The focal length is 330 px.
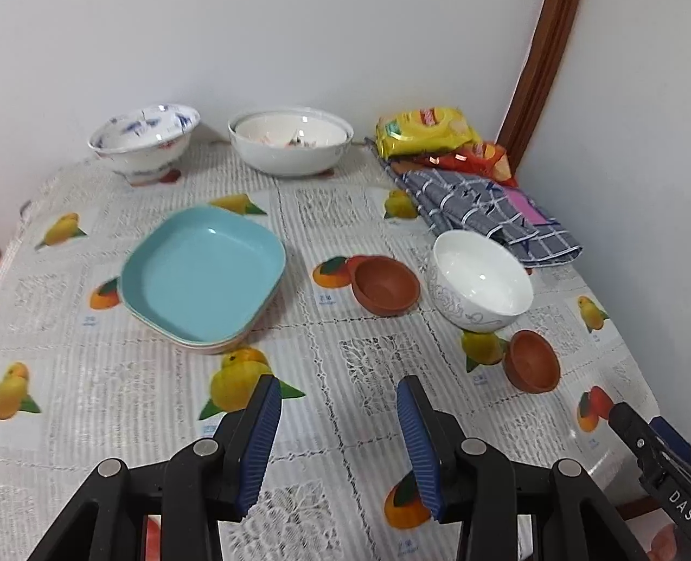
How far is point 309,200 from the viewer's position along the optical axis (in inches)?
17.58

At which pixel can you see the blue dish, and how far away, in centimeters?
[203, 278], 30.5 centimeters

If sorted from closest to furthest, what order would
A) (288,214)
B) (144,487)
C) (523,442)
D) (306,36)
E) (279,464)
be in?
(144,487)
(279,464)
(523,442)
(288,214)
(306,36)

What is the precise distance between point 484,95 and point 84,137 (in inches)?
32.70

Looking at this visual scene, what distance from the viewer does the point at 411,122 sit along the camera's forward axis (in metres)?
0.552

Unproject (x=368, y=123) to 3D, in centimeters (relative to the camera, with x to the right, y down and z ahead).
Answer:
(4.6, -31.8, 62.4)

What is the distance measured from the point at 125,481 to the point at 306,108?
2.003 feet

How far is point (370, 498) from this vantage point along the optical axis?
21.1 centimetres

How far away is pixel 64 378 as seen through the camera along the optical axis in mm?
213

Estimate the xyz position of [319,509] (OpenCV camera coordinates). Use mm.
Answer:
(-18, 164, 198)

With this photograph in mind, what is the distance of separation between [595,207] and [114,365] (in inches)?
31.99

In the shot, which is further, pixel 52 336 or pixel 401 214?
pixel 401 214

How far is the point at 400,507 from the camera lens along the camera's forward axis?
0.686 feet

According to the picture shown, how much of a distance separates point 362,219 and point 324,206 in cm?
5.5

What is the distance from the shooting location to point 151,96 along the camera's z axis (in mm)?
442

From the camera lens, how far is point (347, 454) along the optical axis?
0.763 feet

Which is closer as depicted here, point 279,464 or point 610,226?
point 279,464

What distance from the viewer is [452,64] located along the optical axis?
1.845ft
